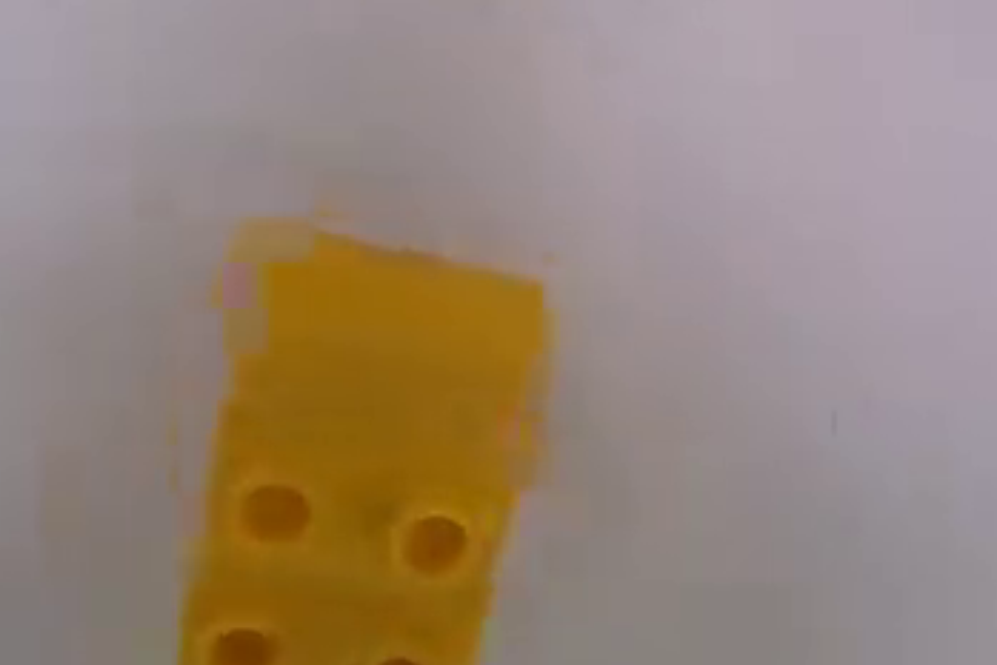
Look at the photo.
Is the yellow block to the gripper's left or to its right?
left
